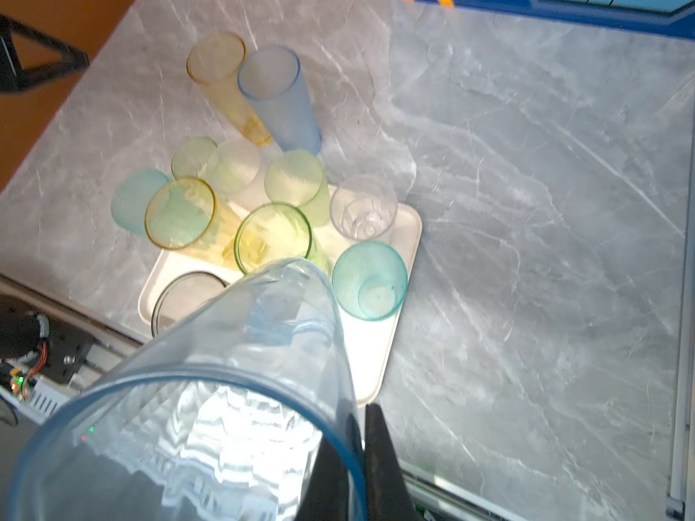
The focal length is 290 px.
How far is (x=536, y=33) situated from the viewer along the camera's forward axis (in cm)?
48.8

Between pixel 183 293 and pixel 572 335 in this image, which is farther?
pixel 572 335

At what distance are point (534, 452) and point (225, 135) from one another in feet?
2.107

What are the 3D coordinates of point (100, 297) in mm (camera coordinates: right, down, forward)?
(-391, 55, 490)

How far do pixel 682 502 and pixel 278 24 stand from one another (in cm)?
90.6

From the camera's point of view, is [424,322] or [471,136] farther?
[471,136]

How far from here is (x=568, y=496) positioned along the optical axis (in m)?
0.321

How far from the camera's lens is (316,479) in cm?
6.7

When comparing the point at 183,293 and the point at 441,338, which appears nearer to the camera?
the point at 183,293

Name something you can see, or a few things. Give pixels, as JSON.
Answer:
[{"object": "clear blue-rimmed glass", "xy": [225, 360]}]

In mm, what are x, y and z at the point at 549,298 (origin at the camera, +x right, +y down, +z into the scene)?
(269, 47, 376)

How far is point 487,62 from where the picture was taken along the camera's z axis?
488mm

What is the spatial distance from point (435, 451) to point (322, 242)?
29.6 centimetres

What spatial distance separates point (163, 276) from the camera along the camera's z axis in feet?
1.568

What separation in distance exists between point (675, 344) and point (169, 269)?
27.55 inches

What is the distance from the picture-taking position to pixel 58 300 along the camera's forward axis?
19.78 inches

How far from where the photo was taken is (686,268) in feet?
1.173

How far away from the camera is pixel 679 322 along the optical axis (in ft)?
1.128
